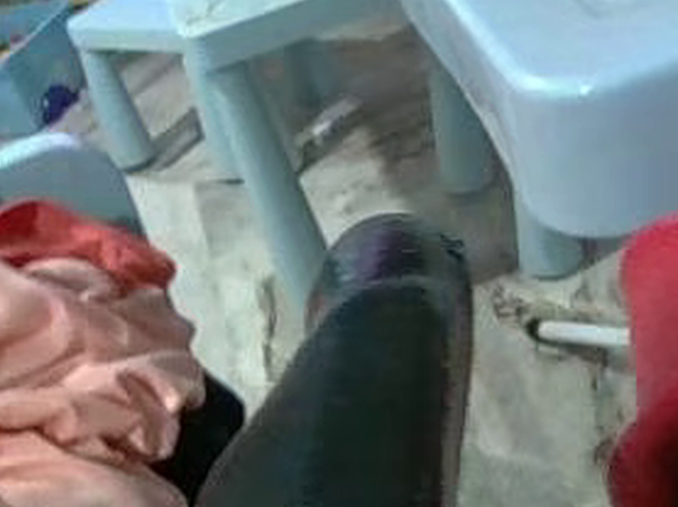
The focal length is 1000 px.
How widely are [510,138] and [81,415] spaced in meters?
0.186

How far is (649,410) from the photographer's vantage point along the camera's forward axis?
72 mm

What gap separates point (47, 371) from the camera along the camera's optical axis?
0.380 meters

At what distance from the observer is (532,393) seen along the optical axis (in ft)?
3.587

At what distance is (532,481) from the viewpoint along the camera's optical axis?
101.0cm

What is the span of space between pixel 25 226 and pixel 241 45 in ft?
1.948

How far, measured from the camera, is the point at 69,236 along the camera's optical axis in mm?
493

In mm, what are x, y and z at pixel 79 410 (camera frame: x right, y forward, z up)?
(-87, 358, -53)

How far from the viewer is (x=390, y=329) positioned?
2.92 inches

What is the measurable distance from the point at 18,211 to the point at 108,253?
0.151 feet

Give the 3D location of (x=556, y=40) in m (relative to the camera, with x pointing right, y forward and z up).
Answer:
(0.056, 0.250, 0.055)

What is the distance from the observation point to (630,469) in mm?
74

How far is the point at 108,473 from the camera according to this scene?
13.41 inches

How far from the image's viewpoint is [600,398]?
105.8 cm

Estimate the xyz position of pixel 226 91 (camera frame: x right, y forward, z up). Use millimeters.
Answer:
(-117, 1079, 173)

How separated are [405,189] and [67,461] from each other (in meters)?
1.139

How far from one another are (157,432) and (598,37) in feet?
0.712
